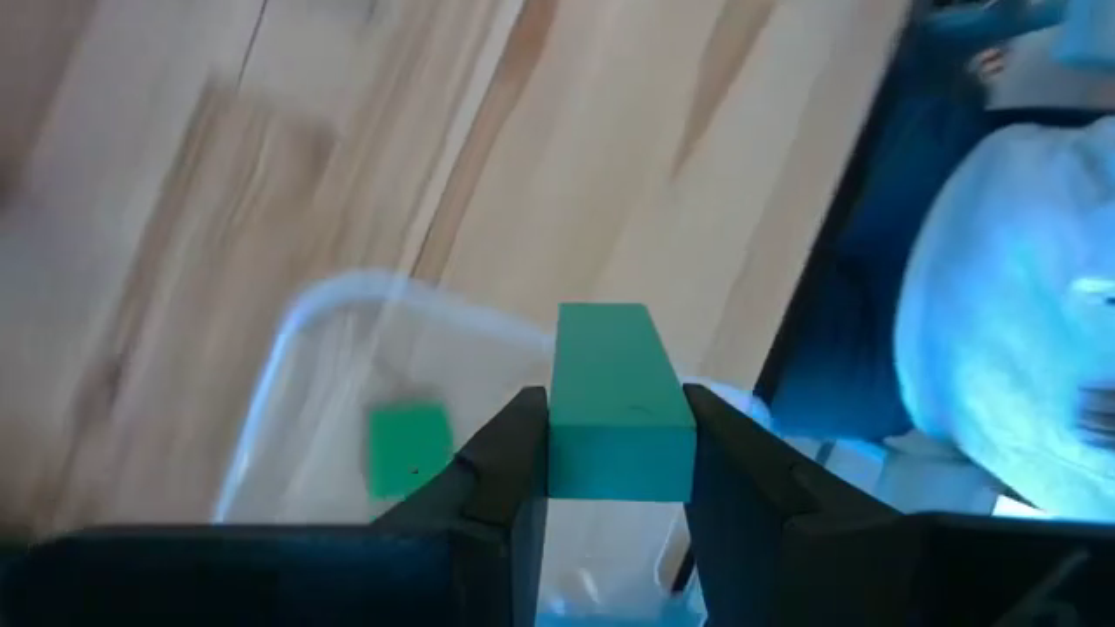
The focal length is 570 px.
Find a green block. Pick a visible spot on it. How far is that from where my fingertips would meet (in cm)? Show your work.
Where the fingertips would meet: at (614, 417), depth ≈ 11.0 cm
Green block: at (621, 417), depth ≈ 9.1 cm
Ahead = object depth - fingertip depth = 9.1 - 11.0 = -1.9 cm
Right of the fingertips ≈ -0.1 cm
Down from the fingertips ≈ -0.3 cm
Straight-line distance = √(ahead² + right² + down²) = √((-1.9)² + (-0.1)² + (-0.3)²) = 1.9 cm
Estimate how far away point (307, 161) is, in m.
0.205
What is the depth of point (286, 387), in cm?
21.8
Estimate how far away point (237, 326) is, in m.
0.205
